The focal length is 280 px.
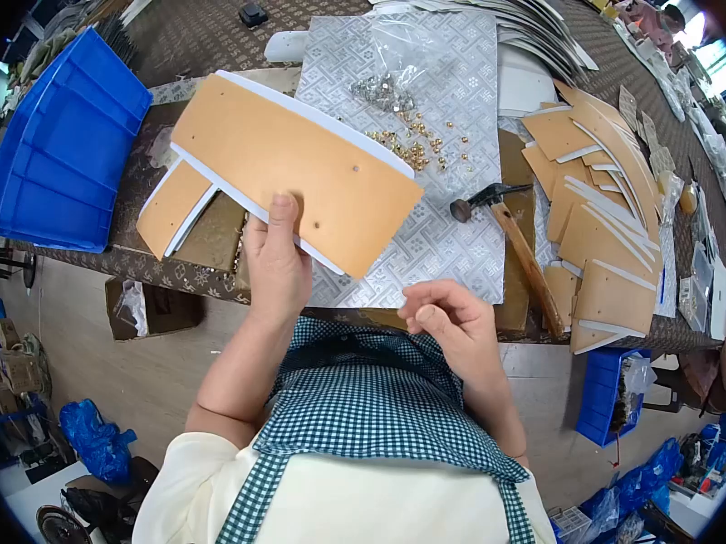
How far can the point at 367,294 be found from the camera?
34.3cm

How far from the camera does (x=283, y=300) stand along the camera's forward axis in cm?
23.9

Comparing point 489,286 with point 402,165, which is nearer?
point 402,165

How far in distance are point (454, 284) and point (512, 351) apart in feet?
3.53

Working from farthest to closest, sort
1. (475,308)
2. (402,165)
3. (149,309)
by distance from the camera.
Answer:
(149,309) > (475,308) > (402,165)

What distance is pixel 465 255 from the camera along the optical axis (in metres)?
0.35

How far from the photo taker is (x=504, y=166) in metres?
0.36

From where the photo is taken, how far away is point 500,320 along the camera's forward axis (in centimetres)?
34.8

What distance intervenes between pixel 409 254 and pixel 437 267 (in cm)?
4.1

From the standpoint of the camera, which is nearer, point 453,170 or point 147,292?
point 453,170

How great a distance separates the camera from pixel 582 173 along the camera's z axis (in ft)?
1.13

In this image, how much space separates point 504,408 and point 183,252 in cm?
48.2

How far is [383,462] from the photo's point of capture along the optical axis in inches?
6.80

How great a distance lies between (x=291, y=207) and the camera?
0.22 metres

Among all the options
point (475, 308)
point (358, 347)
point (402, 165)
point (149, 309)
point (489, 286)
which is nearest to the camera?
point (402, 165)

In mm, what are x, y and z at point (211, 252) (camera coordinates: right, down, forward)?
(-213, -28, 351)

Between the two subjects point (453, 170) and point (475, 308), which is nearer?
point (475, 308)

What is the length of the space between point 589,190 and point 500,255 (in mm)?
230

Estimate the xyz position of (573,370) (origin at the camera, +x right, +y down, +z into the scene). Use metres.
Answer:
(1.110, 0.521, 1.086)

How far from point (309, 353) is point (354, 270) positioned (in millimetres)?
284

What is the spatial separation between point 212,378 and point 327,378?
141 mm

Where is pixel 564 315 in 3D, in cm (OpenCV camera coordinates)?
(32.6, 7.1, 36.0)

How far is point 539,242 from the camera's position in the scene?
36.7 centimetres
